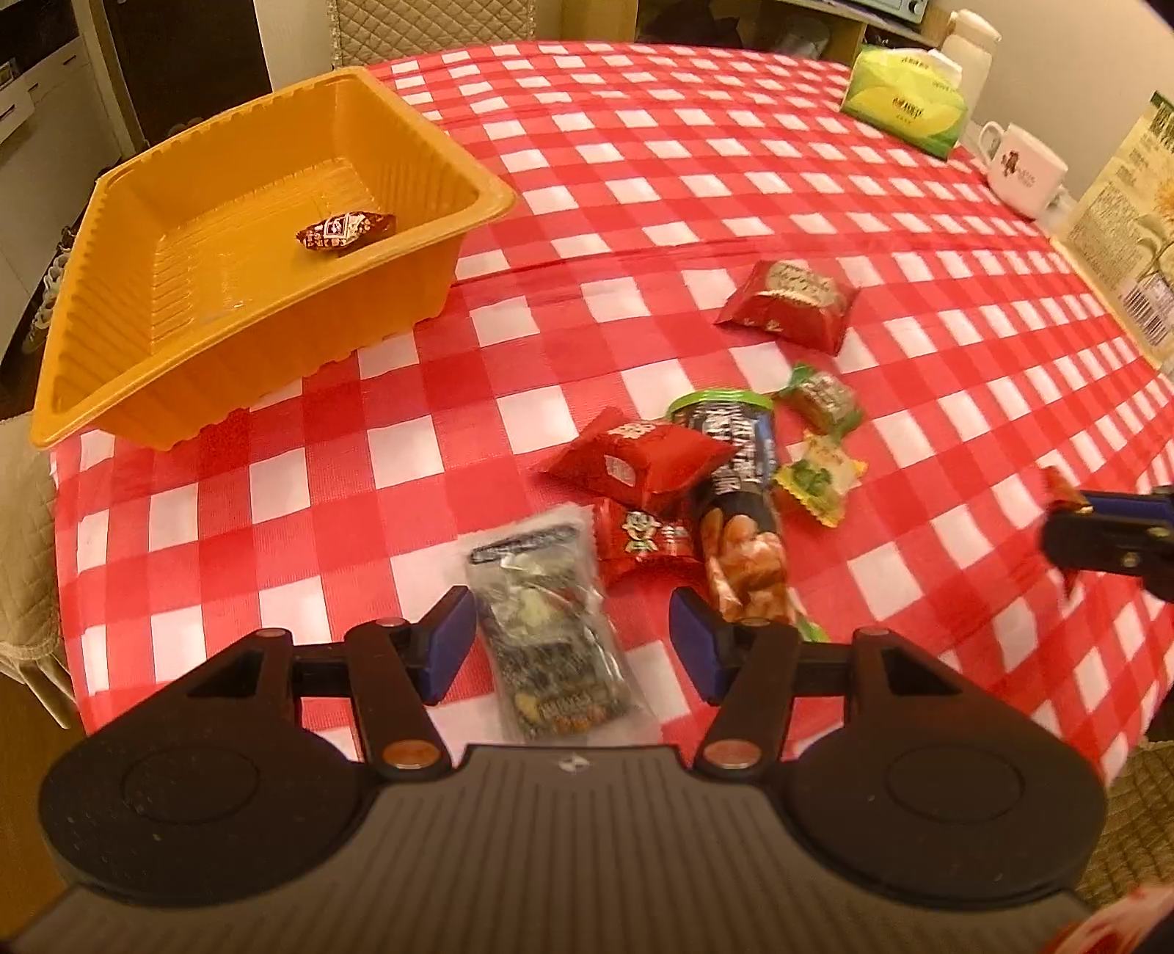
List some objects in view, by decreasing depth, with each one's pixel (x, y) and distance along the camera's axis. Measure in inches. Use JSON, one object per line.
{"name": "green tissue pack", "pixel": [897, 92], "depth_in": 16.0}
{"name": "yellow plastic basket", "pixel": [189, 296], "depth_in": 10.3}
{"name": "red snack packet", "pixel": [806, 307], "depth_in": 9.3}
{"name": "yellow food package", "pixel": [821, 480], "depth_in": 8.0}
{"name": "red snack packet", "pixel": [626, 539], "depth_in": 7.3}
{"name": "black snack packet", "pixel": [735, 522], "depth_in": 7.1}
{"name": "red snack packet", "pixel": [648, 467], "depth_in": 6.9}
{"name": "clear plastic snack packet", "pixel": [561, 677], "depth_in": 6.1}

